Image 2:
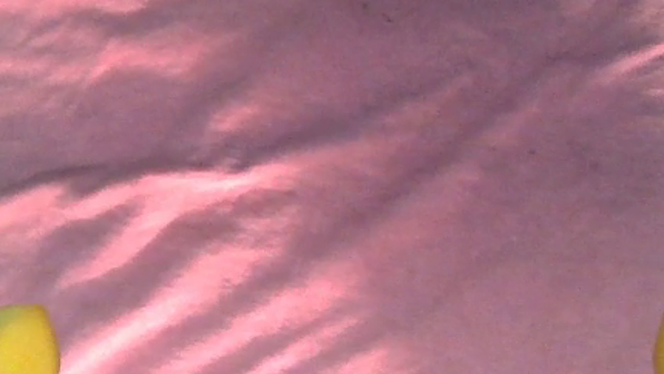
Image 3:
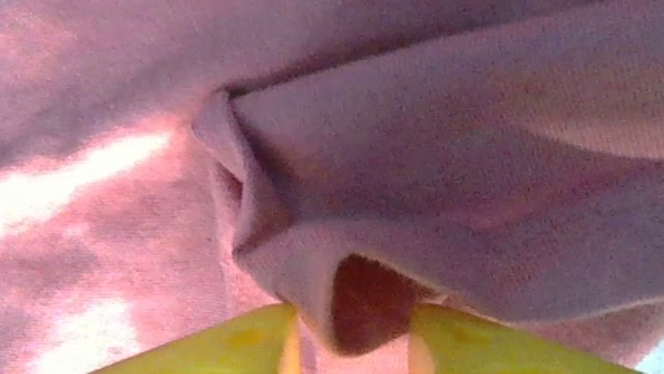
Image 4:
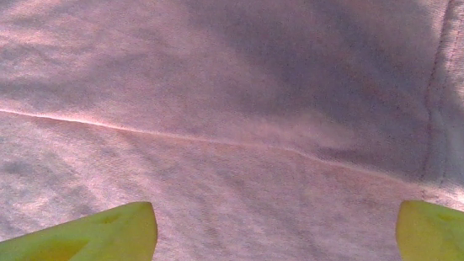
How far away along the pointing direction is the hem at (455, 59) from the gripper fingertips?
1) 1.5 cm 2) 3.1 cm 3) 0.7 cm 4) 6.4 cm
4
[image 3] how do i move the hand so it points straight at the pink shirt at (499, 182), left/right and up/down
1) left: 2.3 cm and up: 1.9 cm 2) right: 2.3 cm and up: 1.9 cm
2
